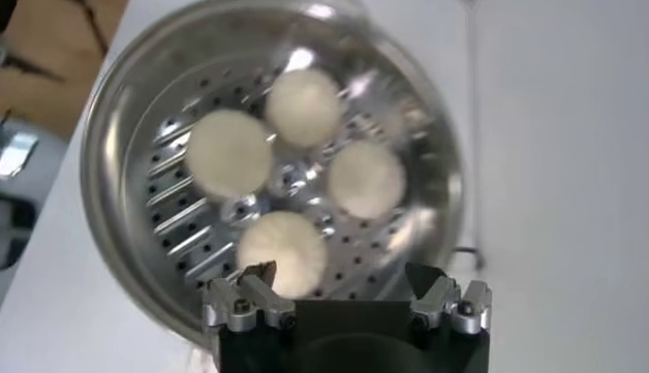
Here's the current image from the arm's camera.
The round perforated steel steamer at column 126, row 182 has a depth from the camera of 27cm.
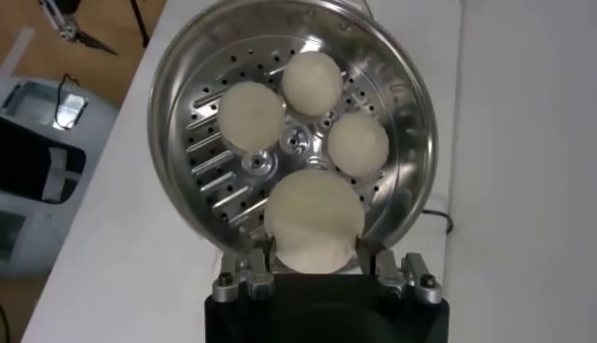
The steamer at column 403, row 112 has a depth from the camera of 38cm.
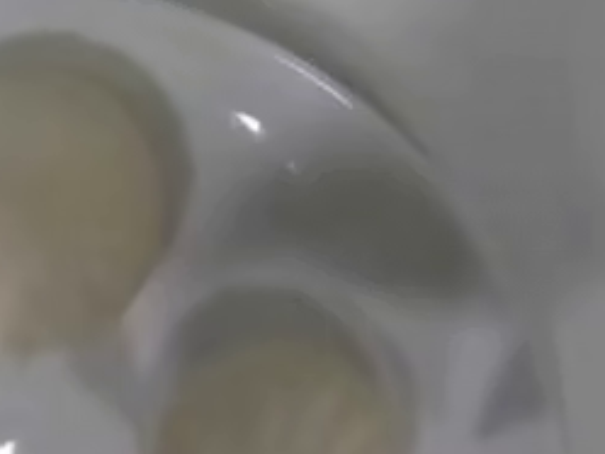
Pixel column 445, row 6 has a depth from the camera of 27cm.
